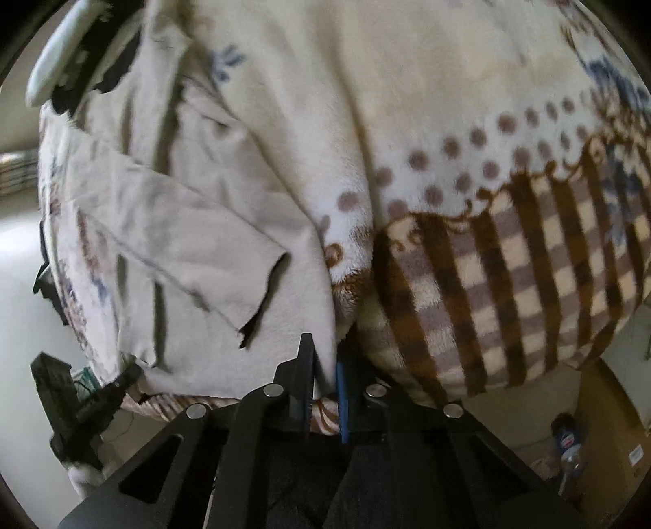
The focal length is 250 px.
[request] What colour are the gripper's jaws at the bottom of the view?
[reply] The gripper's jaws are black.
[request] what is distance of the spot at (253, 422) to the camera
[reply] ~2.4in
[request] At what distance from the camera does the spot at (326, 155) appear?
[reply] ~3.8in
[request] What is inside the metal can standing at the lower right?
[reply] It's a plastic bottle, not a can.
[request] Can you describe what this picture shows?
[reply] A wide-angle view past a gripper shows a plain beige garment lying on a fuzzy patterned blanket, with another gripper-like device off to the left and a bottle and cardboard box at the lower right.
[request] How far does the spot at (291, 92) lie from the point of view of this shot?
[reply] ~3.7in
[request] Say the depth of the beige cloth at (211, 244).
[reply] ~4.8in
